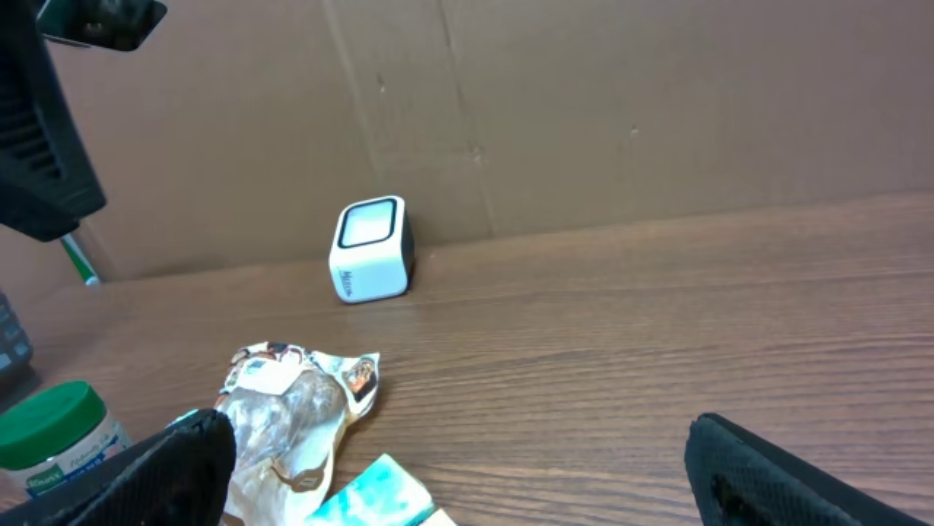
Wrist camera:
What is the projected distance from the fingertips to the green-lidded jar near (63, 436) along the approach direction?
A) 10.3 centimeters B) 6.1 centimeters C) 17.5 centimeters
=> C
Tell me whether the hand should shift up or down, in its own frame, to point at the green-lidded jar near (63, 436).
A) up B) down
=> B
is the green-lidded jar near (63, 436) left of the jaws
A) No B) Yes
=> B
